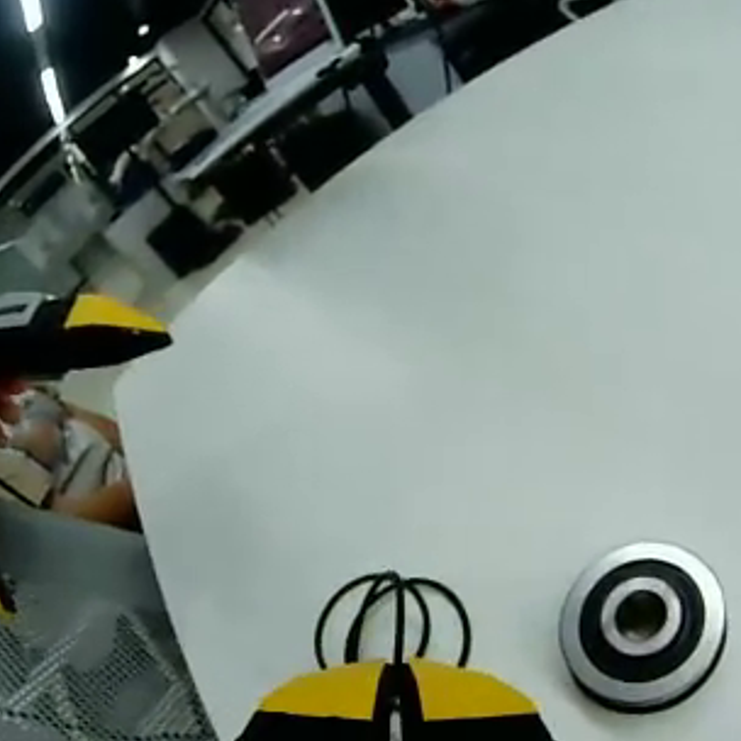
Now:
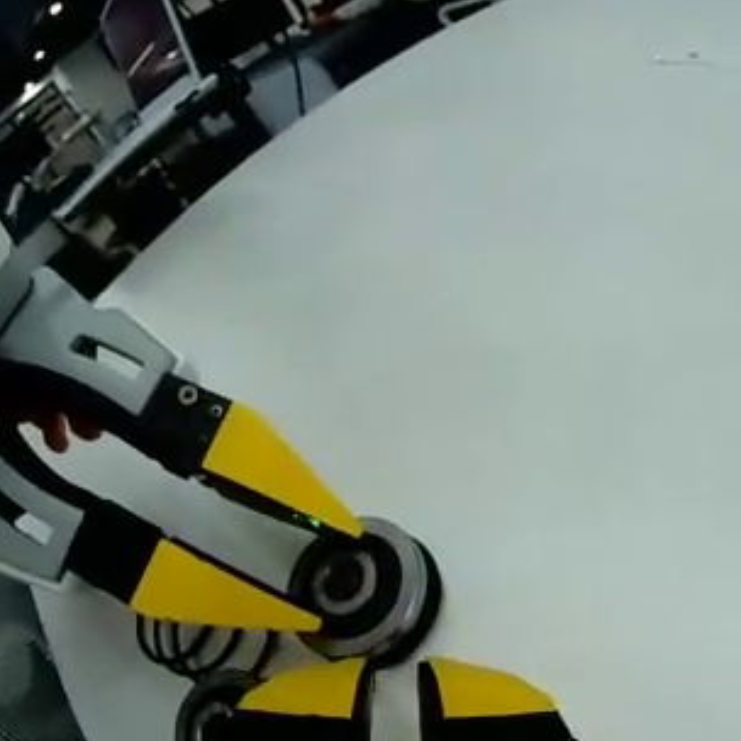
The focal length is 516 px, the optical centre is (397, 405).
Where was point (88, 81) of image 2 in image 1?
[194, 57]
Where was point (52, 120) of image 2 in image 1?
[158, 93]
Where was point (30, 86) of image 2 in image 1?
[134, 60]
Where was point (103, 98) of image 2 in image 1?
[210, 74]
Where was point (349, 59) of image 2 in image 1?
[473, 45]
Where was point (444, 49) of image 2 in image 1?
[592, 38]
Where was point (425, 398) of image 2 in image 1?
[679, 408]
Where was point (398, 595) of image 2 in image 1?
[701, 636]
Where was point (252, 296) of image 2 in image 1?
[435, 274]
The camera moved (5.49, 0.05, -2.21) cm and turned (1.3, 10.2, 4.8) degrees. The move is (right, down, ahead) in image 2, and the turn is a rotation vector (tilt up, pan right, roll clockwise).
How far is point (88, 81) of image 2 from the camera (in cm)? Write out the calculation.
Match in image 1: (194, 57)
Lens distortion: too large to triangulate
Estimated depth ≈ 360.6 cm
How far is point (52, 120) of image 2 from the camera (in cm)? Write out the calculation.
Match in image 1: (158, 93)
Lens distortion: too large to triangulate
Estimated depth ≈ 365.0 cm
